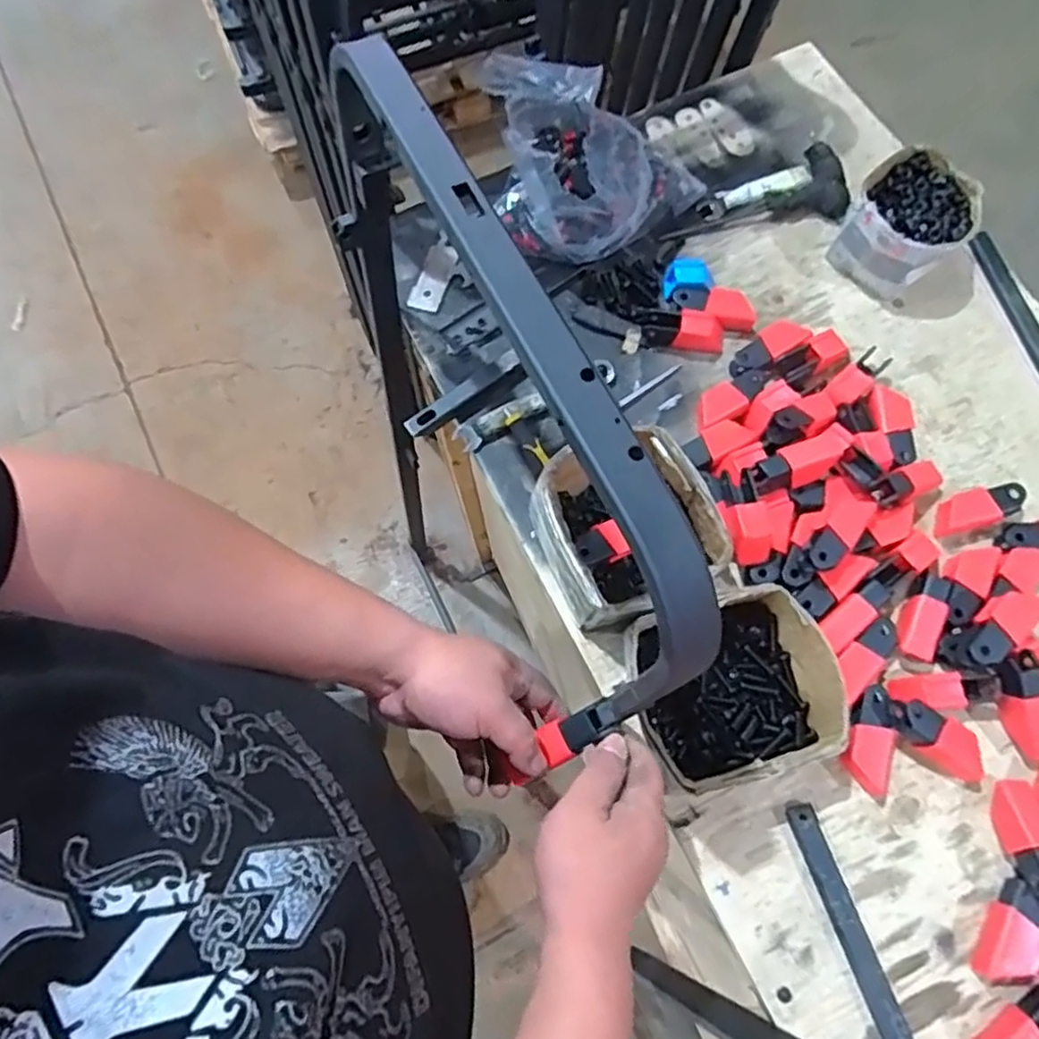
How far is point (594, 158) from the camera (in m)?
0.678
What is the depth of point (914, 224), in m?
0.685
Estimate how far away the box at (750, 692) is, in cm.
58.0
